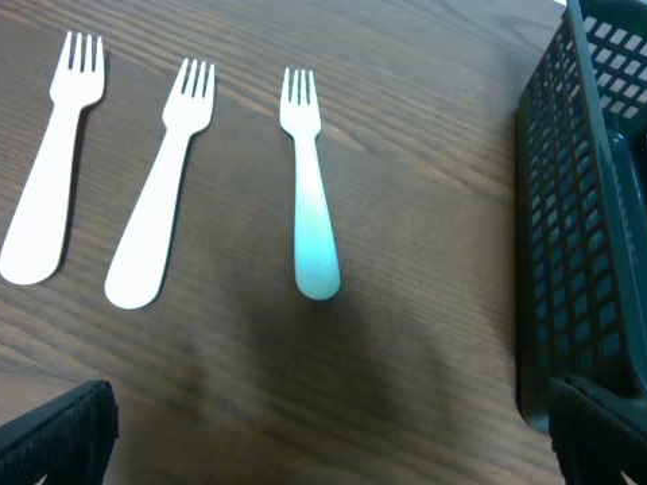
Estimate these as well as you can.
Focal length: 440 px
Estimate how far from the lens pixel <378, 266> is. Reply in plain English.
The depth is 23.6 cm.
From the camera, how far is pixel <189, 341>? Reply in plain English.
Around 19.3 cm.
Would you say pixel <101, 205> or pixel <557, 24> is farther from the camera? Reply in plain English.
My answer is pixel <557, 24>.
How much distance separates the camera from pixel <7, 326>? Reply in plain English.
18.1 cm from the camera.
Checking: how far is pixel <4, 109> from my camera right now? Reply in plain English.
23.8 cm from the camera.
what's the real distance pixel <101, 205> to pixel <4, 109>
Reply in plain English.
It's about 8.2 cm.
